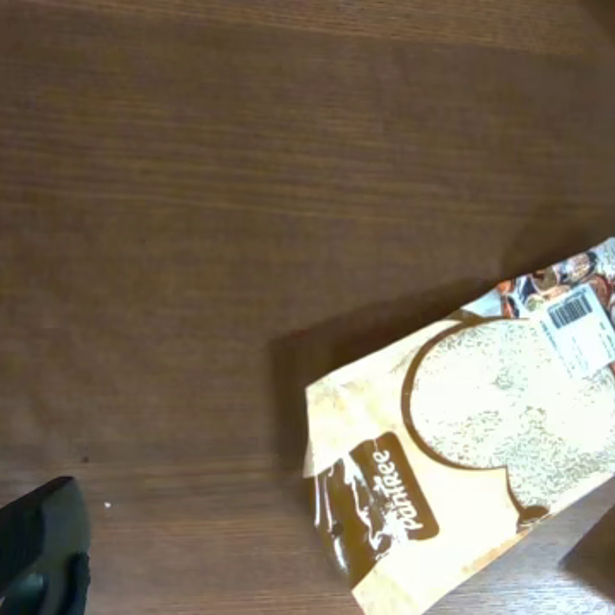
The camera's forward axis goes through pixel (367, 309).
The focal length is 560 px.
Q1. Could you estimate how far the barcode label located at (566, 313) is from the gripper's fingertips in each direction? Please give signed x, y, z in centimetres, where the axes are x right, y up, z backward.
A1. 12.1, 3.1, -23.7

